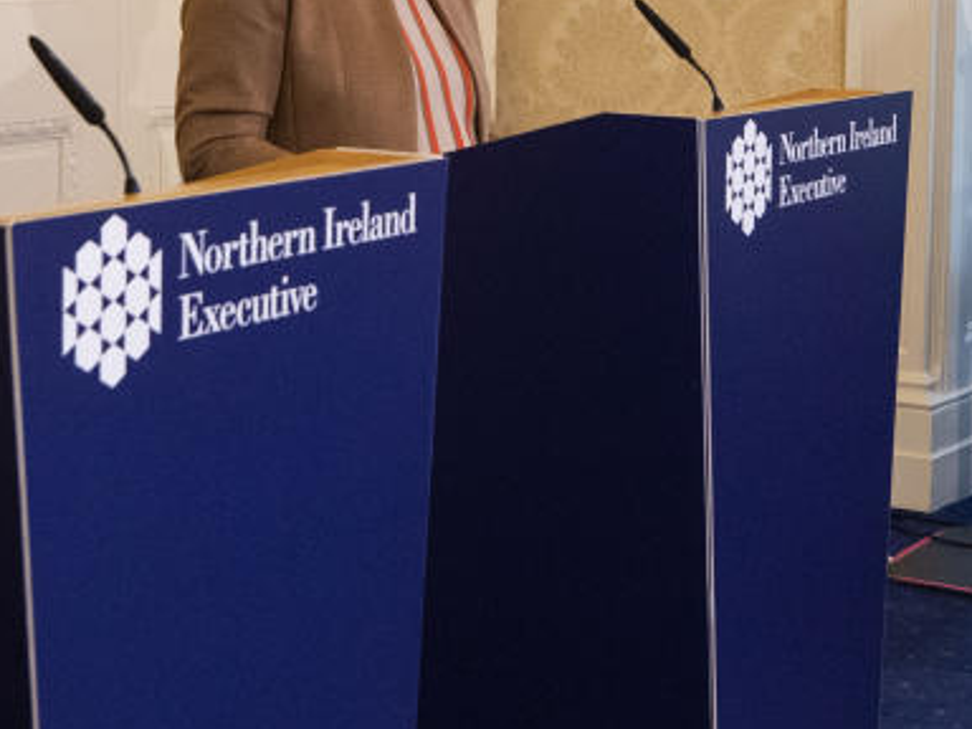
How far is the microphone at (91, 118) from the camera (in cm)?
181.6
